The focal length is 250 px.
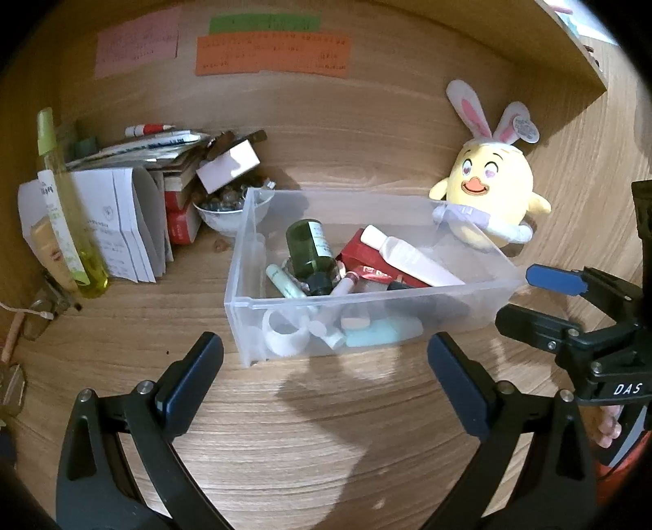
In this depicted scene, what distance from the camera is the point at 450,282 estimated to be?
23.0 centimetres

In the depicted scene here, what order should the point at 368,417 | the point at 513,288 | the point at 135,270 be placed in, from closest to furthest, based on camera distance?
the point at 368,417 < the point at 513,288 < the point at 135,270

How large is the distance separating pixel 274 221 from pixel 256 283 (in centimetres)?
8.8

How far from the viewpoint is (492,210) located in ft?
0.937

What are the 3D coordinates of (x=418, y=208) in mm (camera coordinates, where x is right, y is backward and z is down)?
(119, -299, -70)

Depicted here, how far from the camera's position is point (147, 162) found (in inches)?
6.83

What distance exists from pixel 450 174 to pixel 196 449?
1.698 ft

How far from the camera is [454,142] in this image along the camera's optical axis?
364 millimetres

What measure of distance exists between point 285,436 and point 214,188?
0.260 metres

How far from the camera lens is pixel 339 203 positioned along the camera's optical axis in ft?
0.902

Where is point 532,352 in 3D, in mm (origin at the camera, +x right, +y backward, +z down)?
(239, -201, 102)

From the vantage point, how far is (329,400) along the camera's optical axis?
6.52 inches

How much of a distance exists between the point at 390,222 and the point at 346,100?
0.609 feet

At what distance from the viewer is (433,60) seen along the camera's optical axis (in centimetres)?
26.5

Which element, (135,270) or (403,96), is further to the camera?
(403,96)

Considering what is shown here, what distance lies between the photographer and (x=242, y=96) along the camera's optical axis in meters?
0.266

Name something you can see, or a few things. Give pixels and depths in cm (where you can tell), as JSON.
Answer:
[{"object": "wooden worktop", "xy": [310, 428], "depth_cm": 14.7}, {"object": "pale green stick", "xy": [285, 281], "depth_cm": 23.0}, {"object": "clear plastic bin", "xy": [468, 302]}]

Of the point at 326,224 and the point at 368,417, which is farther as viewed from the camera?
the point at 326,224
